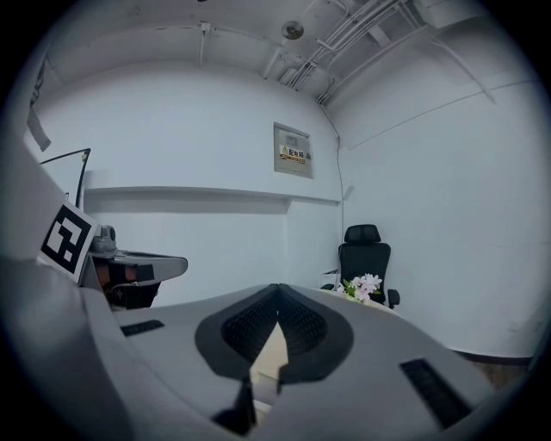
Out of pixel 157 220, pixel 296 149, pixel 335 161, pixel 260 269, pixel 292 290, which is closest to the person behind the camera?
pixel 292 290

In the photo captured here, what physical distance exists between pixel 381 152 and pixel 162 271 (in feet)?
5.400

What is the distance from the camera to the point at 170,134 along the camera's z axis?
0.703 meters

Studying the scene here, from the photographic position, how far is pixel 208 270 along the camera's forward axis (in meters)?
0.889

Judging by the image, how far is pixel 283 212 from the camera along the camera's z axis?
1.246 meters

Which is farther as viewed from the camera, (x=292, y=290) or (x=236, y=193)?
(x=236, y=193)

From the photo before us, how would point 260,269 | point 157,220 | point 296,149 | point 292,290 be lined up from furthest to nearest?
point 296,149 → point 260,269 → point 157,220 → point 292,290

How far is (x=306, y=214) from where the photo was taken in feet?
4.131

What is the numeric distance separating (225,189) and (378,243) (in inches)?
56.28

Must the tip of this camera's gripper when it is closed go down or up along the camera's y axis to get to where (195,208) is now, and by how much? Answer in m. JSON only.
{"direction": "up", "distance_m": 0.137}

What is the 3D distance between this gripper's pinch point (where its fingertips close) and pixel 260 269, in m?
1.056

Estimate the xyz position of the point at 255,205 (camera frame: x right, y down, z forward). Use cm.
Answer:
(-20.2, -12.6, 112.1)

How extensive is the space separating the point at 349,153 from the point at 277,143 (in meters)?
0.893

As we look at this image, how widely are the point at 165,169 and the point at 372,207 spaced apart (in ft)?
5.892

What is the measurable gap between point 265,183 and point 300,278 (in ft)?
3.084

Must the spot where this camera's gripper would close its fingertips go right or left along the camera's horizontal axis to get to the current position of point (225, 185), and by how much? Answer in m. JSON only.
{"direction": "left", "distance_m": 0.376}

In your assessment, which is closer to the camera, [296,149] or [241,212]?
[241,212]

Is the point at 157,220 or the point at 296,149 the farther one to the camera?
the point at 296,149

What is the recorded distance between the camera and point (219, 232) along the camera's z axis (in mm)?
959

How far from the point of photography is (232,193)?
3.282 feet

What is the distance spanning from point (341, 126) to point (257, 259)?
1934mm

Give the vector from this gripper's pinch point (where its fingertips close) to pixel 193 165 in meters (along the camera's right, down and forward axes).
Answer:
(-0.594, -0.435, 0.677)

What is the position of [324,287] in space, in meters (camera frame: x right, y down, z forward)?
(0.433, 0.638, 1.110)

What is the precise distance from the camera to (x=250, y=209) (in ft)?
3.605

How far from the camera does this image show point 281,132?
121.5cm

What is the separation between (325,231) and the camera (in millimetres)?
1354

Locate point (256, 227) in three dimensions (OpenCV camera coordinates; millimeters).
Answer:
(-191, 69, 1105)
